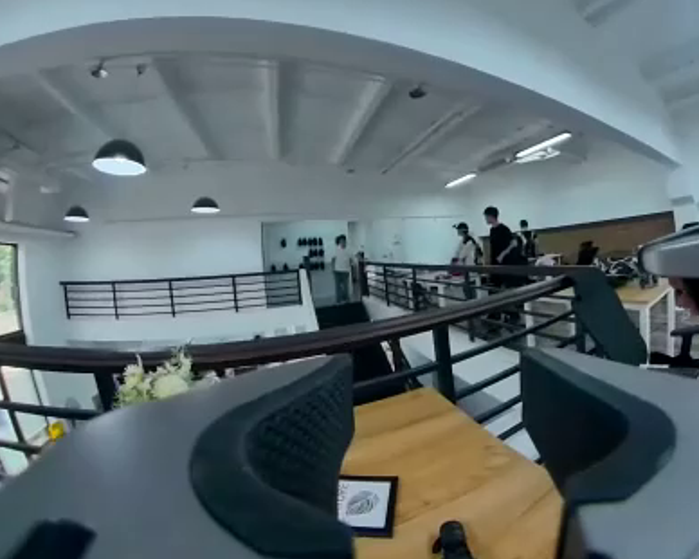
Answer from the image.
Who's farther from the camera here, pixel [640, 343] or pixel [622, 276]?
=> pixel [622, 276]
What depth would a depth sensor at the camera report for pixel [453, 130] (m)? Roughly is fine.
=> 4.3
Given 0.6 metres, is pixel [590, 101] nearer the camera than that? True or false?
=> false
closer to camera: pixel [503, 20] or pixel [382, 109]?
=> pixel [503, 20]
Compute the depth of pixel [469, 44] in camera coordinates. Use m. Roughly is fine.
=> 1.0
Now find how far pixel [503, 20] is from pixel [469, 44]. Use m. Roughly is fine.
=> 0.5
